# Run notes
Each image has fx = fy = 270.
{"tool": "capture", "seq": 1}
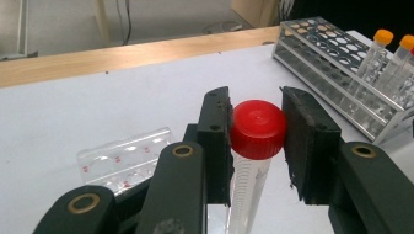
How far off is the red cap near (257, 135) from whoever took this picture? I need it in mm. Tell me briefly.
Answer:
Somewhere near 92 millimeters.
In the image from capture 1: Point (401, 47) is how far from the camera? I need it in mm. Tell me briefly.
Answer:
Point (401, 47) sits about 333 millimeters away.
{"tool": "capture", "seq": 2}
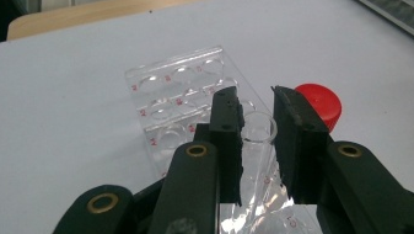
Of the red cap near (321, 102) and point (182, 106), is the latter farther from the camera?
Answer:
Yes
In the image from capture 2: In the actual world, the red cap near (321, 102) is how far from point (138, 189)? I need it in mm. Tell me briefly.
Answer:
Roughly 174 millimeters.
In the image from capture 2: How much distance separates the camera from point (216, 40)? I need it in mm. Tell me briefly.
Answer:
Close to 339 millimeters.
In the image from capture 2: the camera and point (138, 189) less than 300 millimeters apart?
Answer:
Yes
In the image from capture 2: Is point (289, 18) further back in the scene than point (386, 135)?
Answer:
Yes
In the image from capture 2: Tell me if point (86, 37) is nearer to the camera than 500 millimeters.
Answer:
Yes
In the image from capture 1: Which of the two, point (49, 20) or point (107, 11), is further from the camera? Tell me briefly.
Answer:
Point (49, 20) sits farther back.
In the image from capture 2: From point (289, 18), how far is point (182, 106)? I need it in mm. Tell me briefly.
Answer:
260 millimeters
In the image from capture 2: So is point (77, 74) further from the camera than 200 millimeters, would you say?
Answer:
Yes
